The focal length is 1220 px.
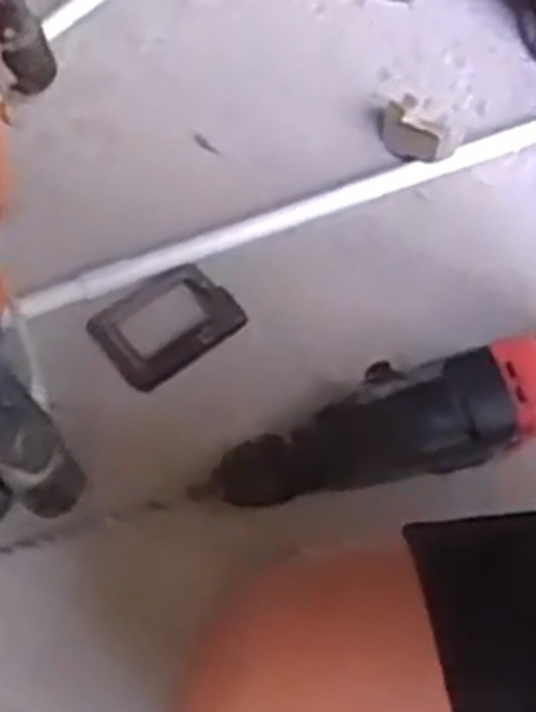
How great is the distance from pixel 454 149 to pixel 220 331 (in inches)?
10.37

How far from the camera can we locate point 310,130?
3.591 ft

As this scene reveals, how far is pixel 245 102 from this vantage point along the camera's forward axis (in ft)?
3.596

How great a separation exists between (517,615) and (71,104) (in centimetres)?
73.9

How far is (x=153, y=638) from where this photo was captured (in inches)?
32.57

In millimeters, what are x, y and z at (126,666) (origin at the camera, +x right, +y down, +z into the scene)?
(-91, 201, 822)

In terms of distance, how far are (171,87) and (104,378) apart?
0.301 m

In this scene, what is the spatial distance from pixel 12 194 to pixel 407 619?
699 mm

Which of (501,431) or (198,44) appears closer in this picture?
(501,431)

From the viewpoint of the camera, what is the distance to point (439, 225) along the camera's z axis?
3.307 feet

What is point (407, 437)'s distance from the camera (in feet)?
2.808

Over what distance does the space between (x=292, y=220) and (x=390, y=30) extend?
0.261m

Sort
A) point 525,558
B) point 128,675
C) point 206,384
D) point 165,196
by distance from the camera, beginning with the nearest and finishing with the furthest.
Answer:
point 525,558
point 128,675
point 206,384
point 165,196

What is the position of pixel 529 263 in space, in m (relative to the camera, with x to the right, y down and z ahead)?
(0.216, -0.077, 0.991)

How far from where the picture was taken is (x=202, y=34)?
112.0 centimetres

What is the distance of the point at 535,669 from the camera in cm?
47.0

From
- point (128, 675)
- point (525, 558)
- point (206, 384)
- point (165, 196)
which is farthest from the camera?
point (165, 196)

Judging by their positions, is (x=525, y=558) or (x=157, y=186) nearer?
(x=525, y=558)

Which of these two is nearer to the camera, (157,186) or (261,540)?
(261,540)

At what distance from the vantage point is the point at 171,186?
1.069m

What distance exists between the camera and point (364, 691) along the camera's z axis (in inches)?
18.44

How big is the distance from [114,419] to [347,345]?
0.613ft

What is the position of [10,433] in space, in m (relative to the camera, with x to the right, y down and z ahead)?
(-0.160, 0.047, 0.784)
